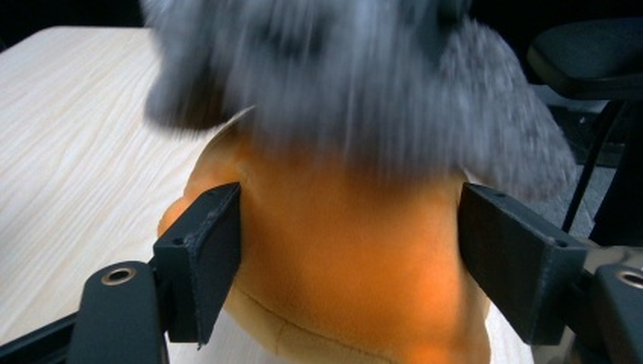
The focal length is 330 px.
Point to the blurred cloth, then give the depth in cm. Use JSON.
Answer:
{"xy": [357, 84], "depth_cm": 6.9}

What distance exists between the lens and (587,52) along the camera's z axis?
0.845 feet

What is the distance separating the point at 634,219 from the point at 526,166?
15.19 inches

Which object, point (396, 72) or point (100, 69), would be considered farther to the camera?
point (100, 69)

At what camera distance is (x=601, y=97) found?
0.808 ft

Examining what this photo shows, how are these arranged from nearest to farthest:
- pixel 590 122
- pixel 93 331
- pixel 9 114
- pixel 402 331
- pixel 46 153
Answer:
pixel 93 331 → pixel 402 331 → pixel 46 153 → pixel 9 114 → pixel 590 122

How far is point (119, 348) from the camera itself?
0.158 feet

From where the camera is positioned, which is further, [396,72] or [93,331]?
[396,72]

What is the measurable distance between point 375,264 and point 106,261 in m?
0.21

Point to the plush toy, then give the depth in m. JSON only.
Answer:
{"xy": [349, 251], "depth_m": 0.084}

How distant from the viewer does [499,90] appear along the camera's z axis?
0.324ft

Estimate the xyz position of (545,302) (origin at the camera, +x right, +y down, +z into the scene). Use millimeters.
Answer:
(42, 23, 62)

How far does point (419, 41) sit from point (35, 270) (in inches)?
10.55

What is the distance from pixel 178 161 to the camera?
278mm

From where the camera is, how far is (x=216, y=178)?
100mm

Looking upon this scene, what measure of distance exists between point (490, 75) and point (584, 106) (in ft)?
5.08

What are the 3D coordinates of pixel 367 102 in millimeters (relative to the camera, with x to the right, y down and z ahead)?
(10, -17, 72)

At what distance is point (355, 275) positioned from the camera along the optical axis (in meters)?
0.08

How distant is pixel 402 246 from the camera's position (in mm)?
82
